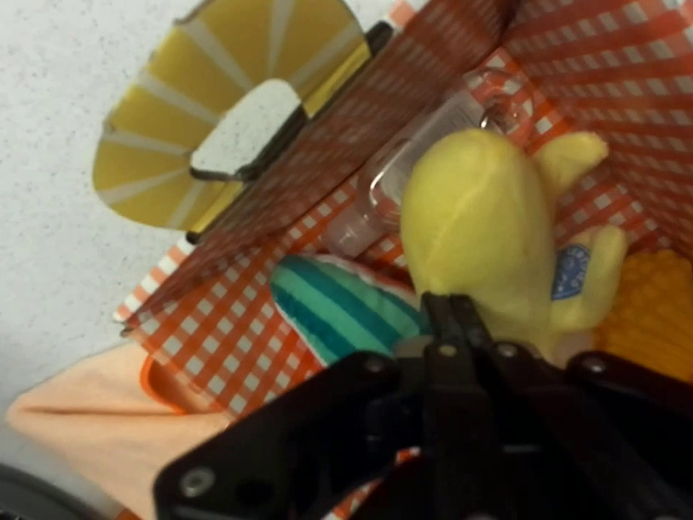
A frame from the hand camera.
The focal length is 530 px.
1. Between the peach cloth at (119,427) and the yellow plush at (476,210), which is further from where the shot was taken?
The peach cloth.
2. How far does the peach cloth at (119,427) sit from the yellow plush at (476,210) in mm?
279 millimetres.
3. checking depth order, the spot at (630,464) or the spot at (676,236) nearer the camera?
The spot at (630,464).
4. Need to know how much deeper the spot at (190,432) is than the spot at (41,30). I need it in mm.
83 millimetres.
